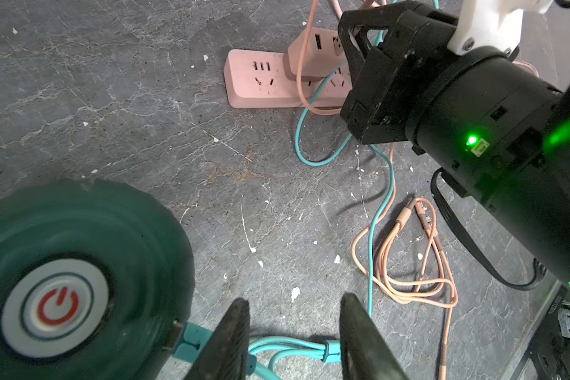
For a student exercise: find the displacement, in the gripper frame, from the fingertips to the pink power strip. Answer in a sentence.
The move is 32 millimeters to the left, 33 millimeters up and 185 millimeters forward.
